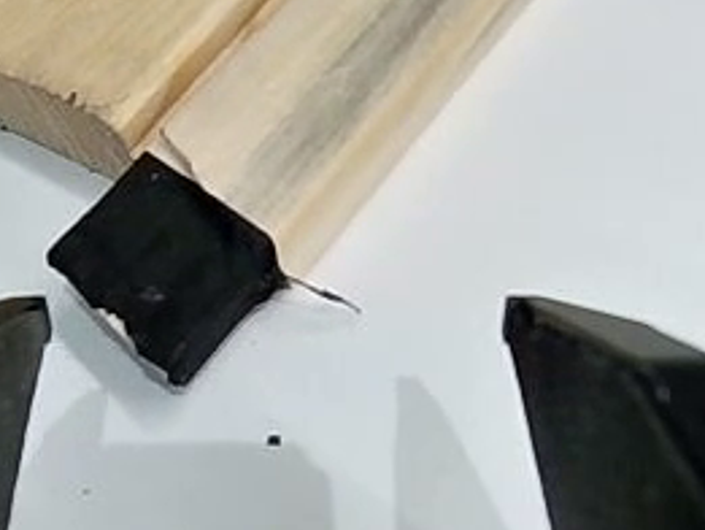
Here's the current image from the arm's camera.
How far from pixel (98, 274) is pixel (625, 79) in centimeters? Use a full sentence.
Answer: The distance of pixel (625, 79) from pixel (98, 274) is about 11.0 cm.
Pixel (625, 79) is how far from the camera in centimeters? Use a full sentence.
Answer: The depth of pixel (625, 79) is 16.8 cm.
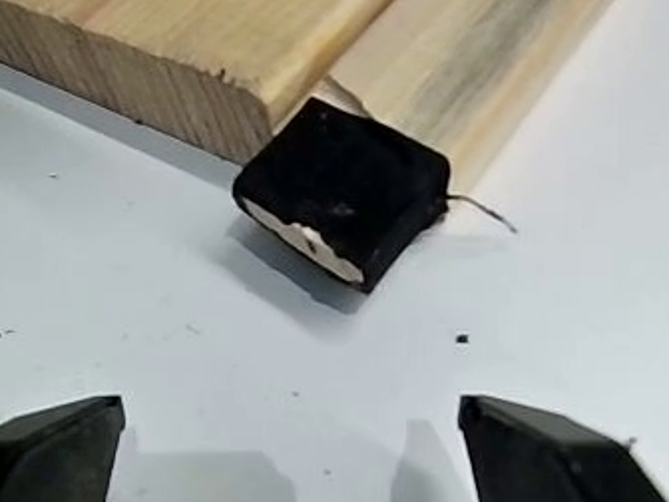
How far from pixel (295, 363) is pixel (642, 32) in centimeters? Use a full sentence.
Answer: The distance of pixel (642, 32) from pixel (295, 363) is about 11.6 cm.
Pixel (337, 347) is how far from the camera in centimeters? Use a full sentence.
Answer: The depth of pixel (337, 347) is 11.6 cm.
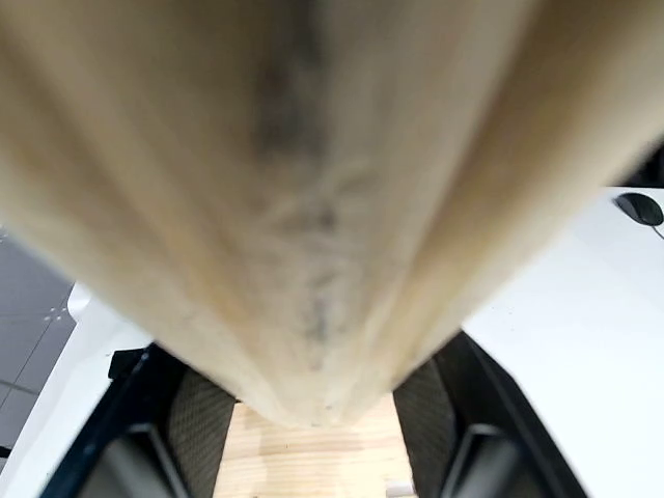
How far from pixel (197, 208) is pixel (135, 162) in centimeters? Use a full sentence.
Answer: The distance of pixel (135, 162) from pixel (197, 208) is about 1.7 cm.
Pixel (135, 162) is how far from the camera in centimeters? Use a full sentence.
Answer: The depth of pixel (135, 162) is 6.7 cm.
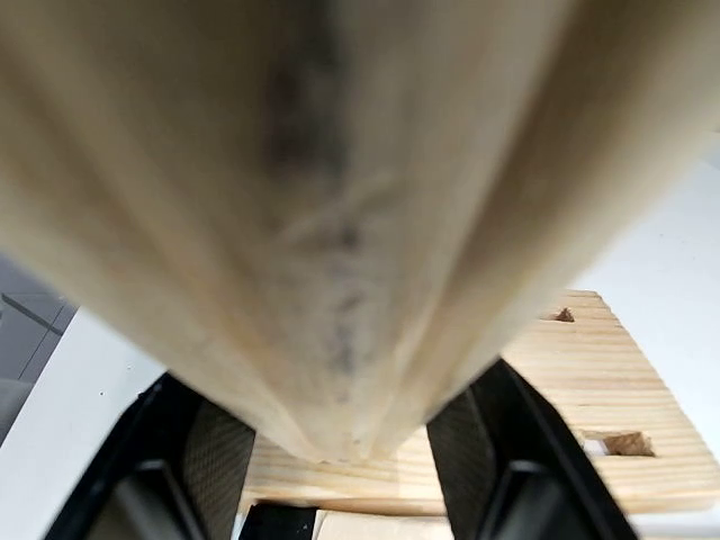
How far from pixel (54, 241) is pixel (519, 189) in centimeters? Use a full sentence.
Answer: The distance of pixel (519, 189) from pixel (54, 241) is about 7.9 cm.
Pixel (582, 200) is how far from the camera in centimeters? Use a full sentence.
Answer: The depth of pixel (582, 200) is 5.4 cm.
